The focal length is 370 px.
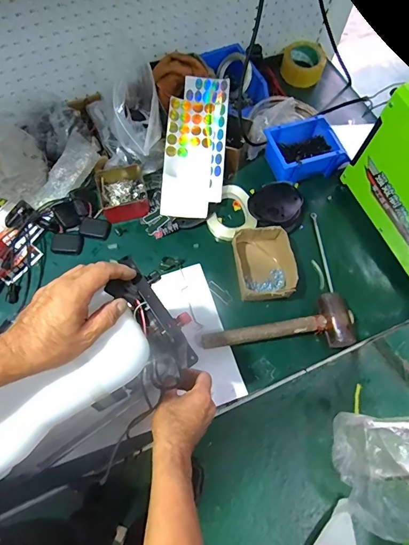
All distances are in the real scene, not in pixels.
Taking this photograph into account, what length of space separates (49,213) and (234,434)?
989mm

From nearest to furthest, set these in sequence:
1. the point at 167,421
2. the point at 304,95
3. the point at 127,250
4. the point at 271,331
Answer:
the point at 167,421 < the point at 271,331 < the point at 127,250 < the point at 304,95

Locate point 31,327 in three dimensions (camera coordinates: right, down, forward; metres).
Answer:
(-0.176, 0.056, 0.376)

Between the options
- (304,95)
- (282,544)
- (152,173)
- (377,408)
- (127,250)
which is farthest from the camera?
(377,408)

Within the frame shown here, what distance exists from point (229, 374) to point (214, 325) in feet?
0.306

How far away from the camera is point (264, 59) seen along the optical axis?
3.186 feet

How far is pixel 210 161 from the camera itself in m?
0.788

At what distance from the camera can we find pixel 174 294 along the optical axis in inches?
28.71

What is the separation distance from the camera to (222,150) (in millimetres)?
789

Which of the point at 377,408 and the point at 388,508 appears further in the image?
the point at 377,408

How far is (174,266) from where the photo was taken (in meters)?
0.746

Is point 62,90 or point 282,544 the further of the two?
point 282,544

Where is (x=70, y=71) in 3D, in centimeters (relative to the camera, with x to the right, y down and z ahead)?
(-28.9, -43.4, 79.3)

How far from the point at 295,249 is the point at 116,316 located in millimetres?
463

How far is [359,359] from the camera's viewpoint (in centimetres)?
141.2

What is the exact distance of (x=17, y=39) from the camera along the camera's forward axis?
708mm

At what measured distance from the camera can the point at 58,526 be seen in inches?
31.59

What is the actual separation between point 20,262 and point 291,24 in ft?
2.826

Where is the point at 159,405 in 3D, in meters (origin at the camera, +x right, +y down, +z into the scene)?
(-0.063, 0.189, 0.524)

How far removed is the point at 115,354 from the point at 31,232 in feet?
1.528

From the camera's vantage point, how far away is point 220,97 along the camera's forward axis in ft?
2.573

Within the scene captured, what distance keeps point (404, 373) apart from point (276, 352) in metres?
0.945

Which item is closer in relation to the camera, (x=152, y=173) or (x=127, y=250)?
(x=127, y=250)
